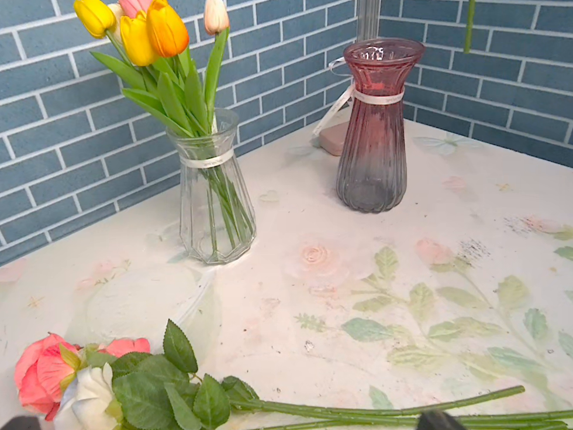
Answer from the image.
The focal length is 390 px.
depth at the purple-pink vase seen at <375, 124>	558mm
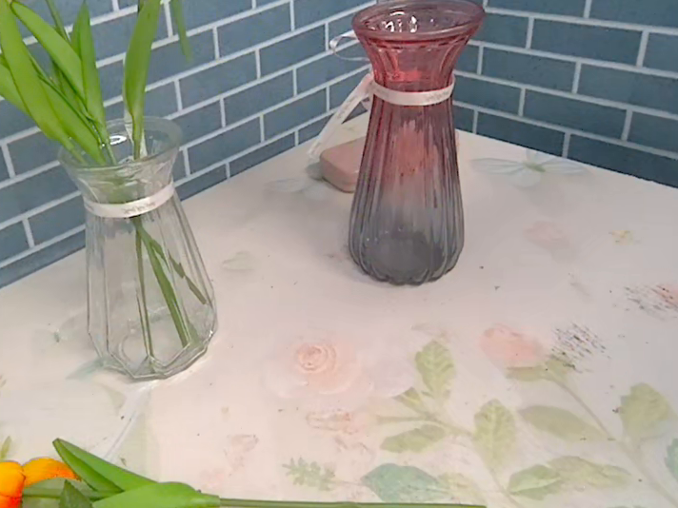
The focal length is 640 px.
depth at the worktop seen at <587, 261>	641mm
